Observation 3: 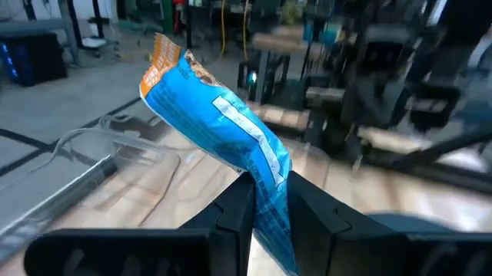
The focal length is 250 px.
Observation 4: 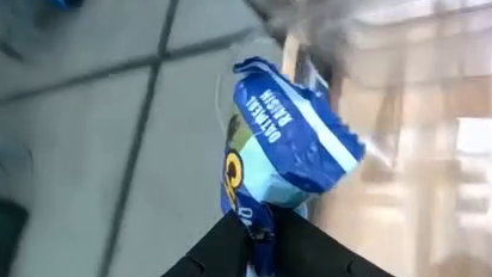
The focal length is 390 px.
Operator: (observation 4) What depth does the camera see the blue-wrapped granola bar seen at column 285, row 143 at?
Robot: roughly 3.4 in
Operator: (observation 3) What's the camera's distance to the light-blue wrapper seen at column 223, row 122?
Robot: roughly 3.6 in
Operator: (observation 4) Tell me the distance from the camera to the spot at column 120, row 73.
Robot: roughly 83.0 in
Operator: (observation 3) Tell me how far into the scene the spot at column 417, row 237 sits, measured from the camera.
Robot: roughly 1.4 in
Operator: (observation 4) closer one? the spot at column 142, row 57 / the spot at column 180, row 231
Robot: the spot at column 180, row 231
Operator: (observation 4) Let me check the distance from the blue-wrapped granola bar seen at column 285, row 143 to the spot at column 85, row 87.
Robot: roughly 95.8 in
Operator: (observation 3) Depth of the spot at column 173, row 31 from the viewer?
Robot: roughly 177.7 in
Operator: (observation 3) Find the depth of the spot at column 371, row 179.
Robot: roughly 19.0 in
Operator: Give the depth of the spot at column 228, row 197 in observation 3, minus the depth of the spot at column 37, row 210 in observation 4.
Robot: -81.1 in
